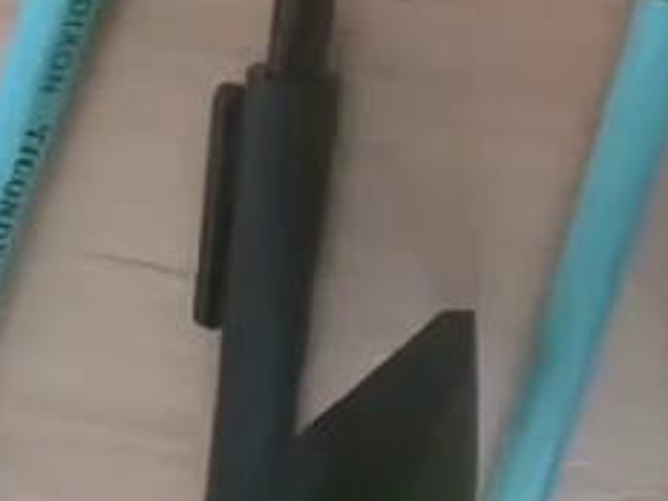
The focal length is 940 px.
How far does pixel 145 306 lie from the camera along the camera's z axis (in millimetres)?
119

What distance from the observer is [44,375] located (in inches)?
4.95

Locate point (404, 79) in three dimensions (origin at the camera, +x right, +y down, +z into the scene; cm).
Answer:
(0.8, -1.8, 10.1)

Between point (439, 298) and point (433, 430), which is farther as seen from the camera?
point (439, 298)

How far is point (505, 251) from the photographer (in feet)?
0.349

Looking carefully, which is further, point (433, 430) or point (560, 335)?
point (560, 335)

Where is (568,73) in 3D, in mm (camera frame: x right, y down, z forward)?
(25, -19, 96)

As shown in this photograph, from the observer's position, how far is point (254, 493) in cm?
6.6

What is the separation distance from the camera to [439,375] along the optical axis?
0.084m

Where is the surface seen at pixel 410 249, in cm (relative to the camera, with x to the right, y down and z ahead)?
(0.9, 0.0, 10.9)

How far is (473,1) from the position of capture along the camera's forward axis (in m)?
0.096

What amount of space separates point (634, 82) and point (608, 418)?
0.043m

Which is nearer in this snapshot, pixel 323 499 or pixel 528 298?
pixel 323 499

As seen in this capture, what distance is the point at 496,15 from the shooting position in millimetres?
96

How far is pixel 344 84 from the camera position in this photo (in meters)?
0.102

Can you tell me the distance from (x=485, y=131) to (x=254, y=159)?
2.5cm

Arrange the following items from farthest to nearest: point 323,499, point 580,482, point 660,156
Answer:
1. point 580,482
2. point 660,156
3. point 323,499

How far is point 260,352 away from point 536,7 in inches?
1.97

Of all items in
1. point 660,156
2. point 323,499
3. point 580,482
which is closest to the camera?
point 323,499

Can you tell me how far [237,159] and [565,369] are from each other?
0.044 meters

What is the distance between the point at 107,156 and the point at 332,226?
0.026m

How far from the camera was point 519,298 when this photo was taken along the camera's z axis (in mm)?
108
